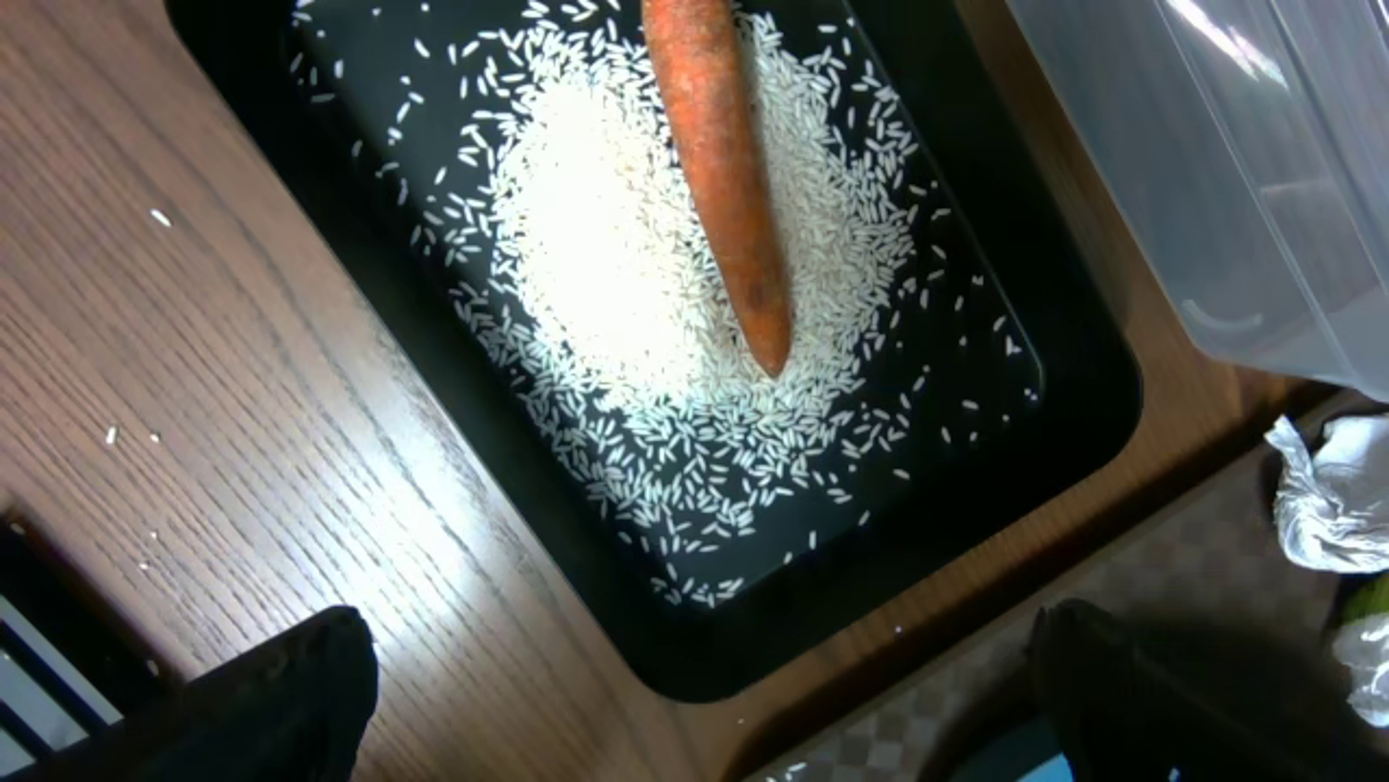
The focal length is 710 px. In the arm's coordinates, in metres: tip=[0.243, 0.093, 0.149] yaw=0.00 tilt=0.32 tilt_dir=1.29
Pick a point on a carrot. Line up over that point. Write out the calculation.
Carrot: at (691, 35)
Going straight down, the gripper lands at: (656, 423)
Offset right in the picture ~ 0.009 m
Offset up in the picture ~ 0.120 m
Picture right, in the arm's axes = (cos(yaw), sin(yaw)) = (cos(0.00), sin(0.00)) = (1.000, 0.000)
Picture up, in the arm's axes = (-sin(yaw), cos(yaw)) = (0.000, 1.000)
Move = offset right * picture right + offset up * picture up = 0.009 * (1.000, 0.000) + 0.120 * (0.000, 1.000) = (0.009, 0.120) m
Goal = tip + move = (0.243, 0.093) + (0.009, 0.120) = (0.252, 0.213) m
Distance to move = sqrt(0.009**2 + 0.120**2) = 0.120 m
Already lined up (within 0.02 m)? 0.120 >= 0.02, so no
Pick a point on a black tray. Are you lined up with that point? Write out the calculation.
Black tray: at (702, 652)
Going straight down, the gripper lands at: (656, 423)
Offset right in the picture ~ 0.016 m
Offset up in the picture ~ -0.080 m
Picture right, in the arm's axes = (cos(yaw), sin(yaw)) = (cos(0.00), sin(0.00)) = (1.000, 0.000)
Picture up, in the arm's axes = (-sin(yaw), cos(yaw)) = (0.000, 1.000)
Move = offset right * picture right + offset up * picture up = 0.016 * (1.000, 0.000) + (-0.080) * (0.000, 1.000) = (0.016, -0.080) m
Goal = tip + move = (0.243, 0.093) + (0.016, -0.080) = (0.259, 0.013) m
Distance to move = sqrt(0.016**2 + (-0.080)**2) = 0.082 m
Lined up (within 0.02 m)? 0.082 >= 0.02, so no
